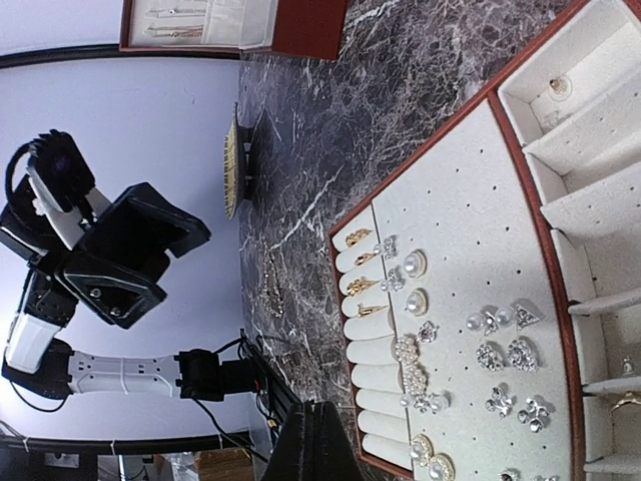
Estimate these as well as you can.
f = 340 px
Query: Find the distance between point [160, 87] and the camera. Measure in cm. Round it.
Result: Approximately 77 cm.
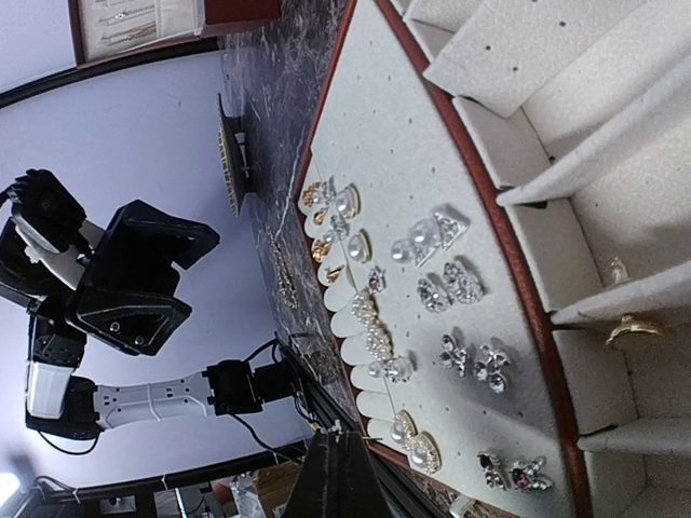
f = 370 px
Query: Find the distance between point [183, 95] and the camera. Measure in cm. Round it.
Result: Approximately 78 cm.
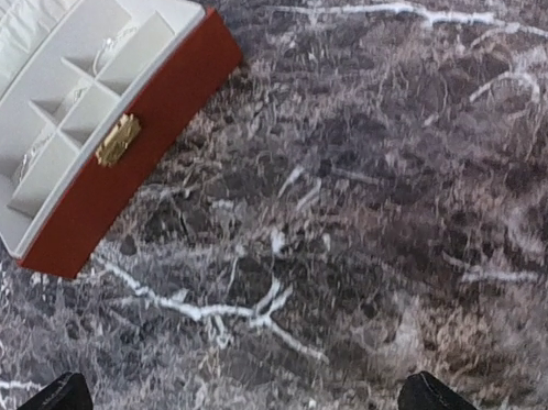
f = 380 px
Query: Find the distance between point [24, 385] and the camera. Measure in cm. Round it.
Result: Approximately 25 cm.
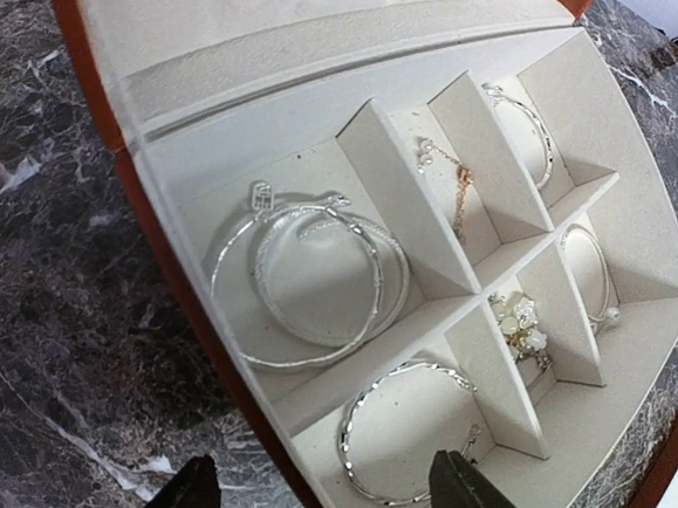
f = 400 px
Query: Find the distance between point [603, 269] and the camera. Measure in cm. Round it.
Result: Approximately 22 cm.
